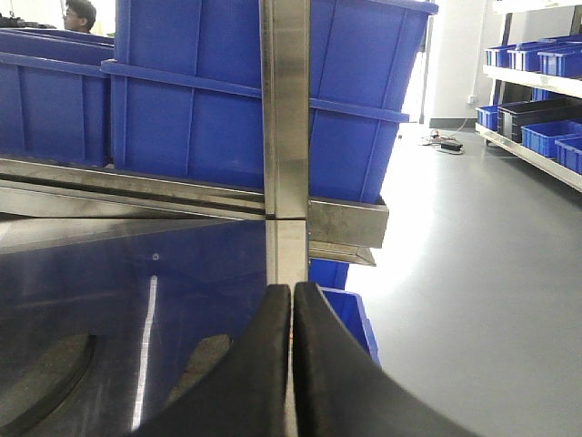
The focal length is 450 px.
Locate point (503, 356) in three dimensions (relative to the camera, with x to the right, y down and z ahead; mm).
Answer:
(806, 578, 1722)

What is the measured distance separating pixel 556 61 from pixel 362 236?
3.437m

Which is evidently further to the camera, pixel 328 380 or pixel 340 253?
pixel 340 253

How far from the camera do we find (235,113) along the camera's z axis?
0.696m

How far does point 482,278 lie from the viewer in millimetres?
2247

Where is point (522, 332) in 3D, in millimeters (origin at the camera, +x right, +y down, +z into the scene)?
(946, 526, 1854)

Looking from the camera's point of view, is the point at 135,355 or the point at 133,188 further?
the point at 133,188

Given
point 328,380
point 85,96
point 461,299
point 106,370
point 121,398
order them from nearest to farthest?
point 328,380 < point 121,398 < point 106,370 < point 85,96 < point 461,299

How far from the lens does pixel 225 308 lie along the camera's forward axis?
43.8cm

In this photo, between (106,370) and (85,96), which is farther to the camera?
(85,96)

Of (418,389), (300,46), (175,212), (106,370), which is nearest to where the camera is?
(106,370)

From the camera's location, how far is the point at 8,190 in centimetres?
65.3

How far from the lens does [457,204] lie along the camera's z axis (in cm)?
313.6

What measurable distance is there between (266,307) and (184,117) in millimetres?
636

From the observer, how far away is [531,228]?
276.5cm

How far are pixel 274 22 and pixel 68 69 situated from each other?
349mm

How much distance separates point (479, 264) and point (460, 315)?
1.670 ft

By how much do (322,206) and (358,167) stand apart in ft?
0.295

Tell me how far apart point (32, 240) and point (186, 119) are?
27.5 cm

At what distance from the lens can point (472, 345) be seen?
70.05 inches

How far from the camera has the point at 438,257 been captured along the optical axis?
8.029 ft

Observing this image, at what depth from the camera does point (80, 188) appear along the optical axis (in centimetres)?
69.6

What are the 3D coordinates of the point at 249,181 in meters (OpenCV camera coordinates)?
(-0.068, -0.037, 0.738)
